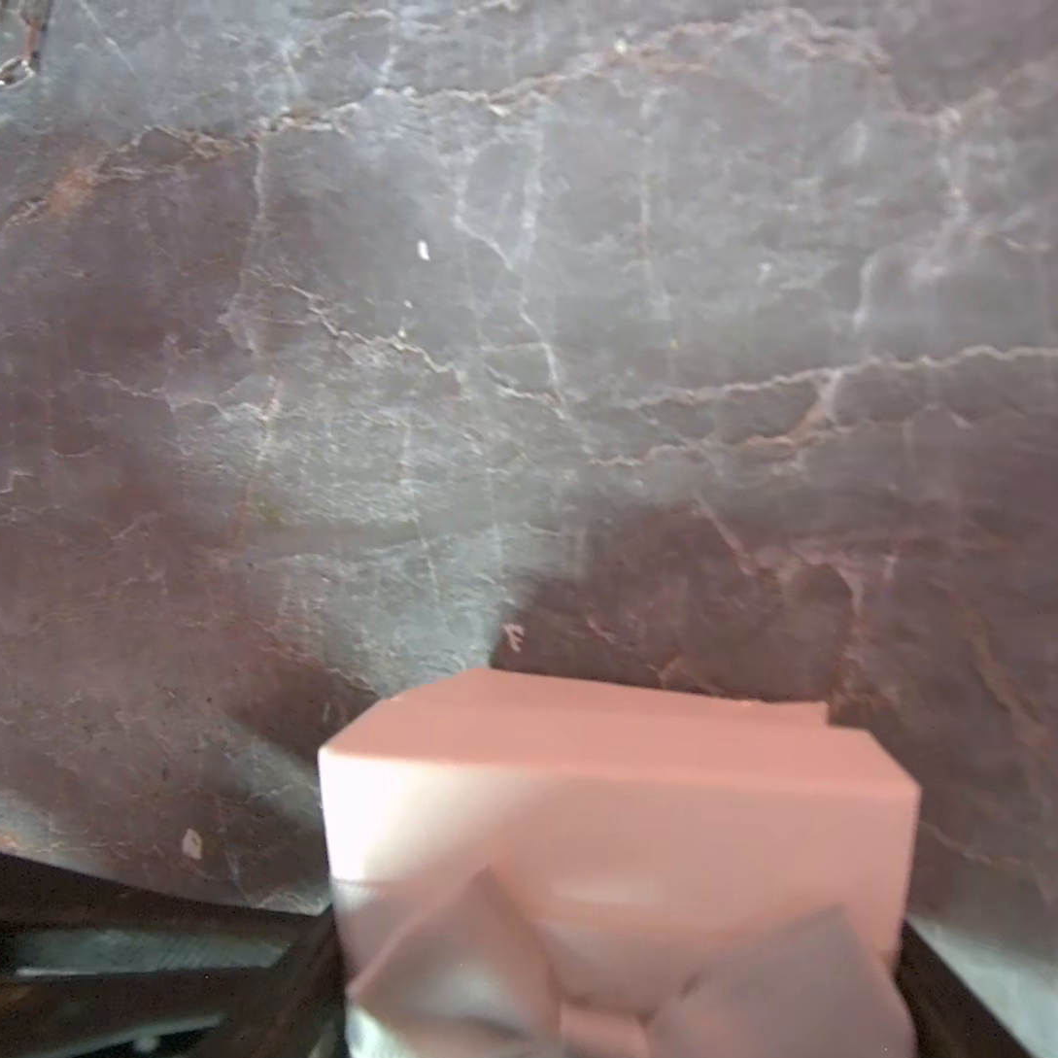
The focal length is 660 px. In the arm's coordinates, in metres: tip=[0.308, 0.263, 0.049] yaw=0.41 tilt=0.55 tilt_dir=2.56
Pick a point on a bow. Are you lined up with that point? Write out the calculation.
Bow: at (773, 1050)
Spot straight below the gripper: (600, 943)
Offset right in the picture ≈ 0.025 m
Offset up in the picture ≈ 0.003 m
Picture right, in the arm's axes = (cos(yaw), sin(yaw)) = (cos(0.41), sin(0.41)) = (0.917, 0.399)
Picture up, in the arm's axes = (-sin(yaw), cos(yaw)) = (-0.399, 0.917)
Move = offset right × picture right + offset up × picture up = 0.025 × (0.917, 0.399) + 0.003 × (-0.399, 0.917) = (0.022, 0.013) m
New position = tip + move = (0.308, 0.263) + (0.022, 0.013) = (0.330, 0.276) m
Distance to move = √(0.022² + 0.013²) = 0.026 m
Lined up (within 0.02 m)? 0.026 ≥ 0.02, so no
